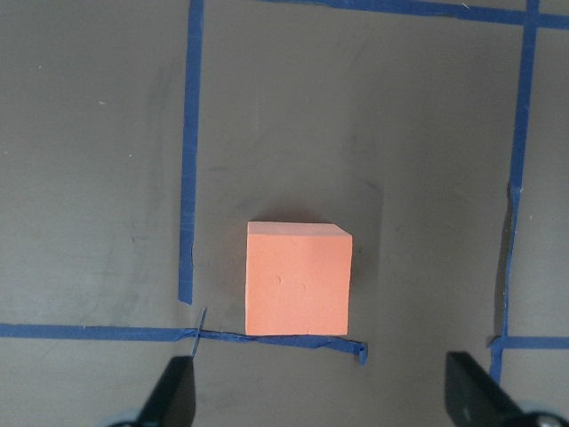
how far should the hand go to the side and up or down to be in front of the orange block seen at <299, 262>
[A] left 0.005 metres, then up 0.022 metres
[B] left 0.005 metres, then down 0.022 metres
A
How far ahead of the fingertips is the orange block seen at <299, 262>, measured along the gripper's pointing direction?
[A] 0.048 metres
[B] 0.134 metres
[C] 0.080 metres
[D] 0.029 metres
C
